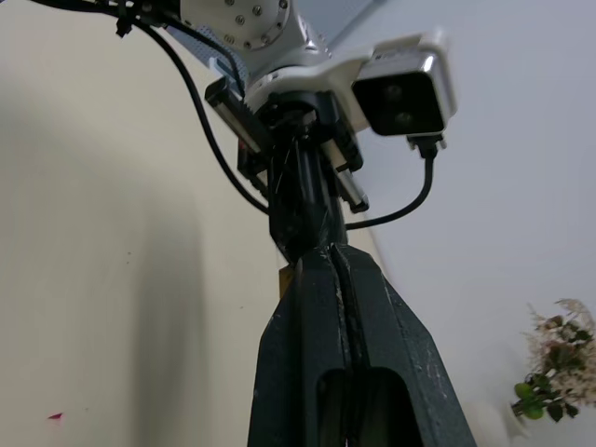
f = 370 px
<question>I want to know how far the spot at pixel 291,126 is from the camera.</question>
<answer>175 mm.</answer>
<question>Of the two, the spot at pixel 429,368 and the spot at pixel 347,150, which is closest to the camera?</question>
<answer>The spot at pixel 429,368.</answer>
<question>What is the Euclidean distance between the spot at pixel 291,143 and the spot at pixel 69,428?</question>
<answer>194 mm.</answer>
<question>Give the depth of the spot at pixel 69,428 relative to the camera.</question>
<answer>196 mm.</answer>
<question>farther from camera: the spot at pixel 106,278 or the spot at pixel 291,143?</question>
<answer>The spot at pixel 106,278.</answer>
